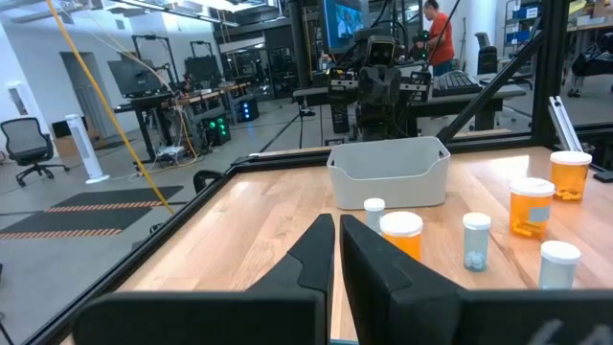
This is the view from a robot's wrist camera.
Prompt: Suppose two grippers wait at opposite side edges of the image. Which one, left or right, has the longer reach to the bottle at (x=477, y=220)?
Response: left

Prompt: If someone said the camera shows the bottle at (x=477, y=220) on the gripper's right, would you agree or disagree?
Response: agree

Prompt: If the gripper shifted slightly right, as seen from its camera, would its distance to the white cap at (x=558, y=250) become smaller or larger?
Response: smaller

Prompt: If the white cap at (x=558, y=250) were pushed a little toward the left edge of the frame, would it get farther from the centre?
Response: no

